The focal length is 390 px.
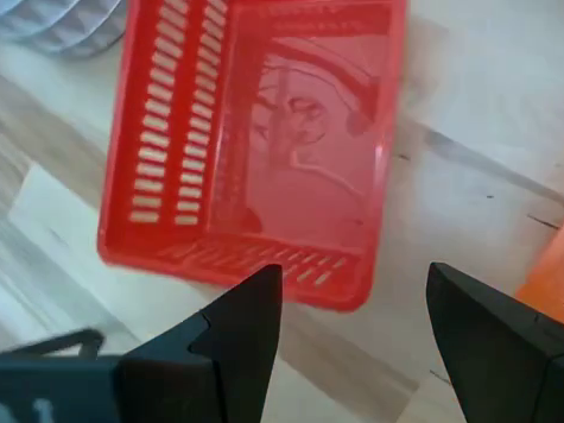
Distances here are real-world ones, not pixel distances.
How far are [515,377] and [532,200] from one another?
0.124 m

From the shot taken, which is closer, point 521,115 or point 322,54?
point 521,115

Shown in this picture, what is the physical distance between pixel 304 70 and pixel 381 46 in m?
0.043

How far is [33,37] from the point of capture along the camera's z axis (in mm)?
229

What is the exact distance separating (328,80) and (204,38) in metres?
0.072

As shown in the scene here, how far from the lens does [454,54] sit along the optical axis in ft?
0.583

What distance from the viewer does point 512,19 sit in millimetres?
168

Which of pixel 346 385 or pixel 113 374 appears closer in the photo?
pixel 113 374

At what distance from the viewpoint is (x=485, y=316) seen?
7.2cm

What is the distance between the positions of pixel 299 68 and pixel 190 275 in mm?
126

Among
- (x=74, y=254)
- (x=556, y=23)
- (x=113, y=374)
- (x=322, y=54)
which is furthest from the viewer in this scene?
(x=74, y=254)

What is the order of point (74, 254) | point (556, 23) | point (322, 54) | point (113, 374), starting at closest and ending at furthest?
1. point (113, 374)
2. point (556, 23)
3. point (322, 54)
4. point (74, 254)

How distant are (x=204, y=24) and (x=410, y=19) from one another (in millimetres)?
110

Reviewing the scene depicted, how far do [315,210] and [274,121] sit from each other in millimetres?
55

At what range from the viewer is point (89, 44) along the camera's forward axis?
0.835ft

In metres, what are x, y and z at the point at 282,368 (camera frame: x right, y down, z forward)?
(0.000, 0.082, 0.200)

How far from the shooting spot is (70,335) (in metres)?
0.236

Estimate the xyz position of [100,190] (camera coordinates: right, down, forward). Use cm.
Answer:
(-11.8, -1.4, 26.2)

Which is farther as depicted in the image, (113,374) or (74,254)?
(74,254)

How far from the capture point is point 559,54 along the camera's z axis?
15.9 centimetres

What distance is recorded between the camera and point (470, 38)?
0.175 metres

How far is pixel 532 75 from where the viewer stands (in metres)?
0.163

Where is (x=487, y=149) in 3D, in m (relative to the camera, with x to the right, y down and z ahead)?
(0.095, -0.029, 0.168)
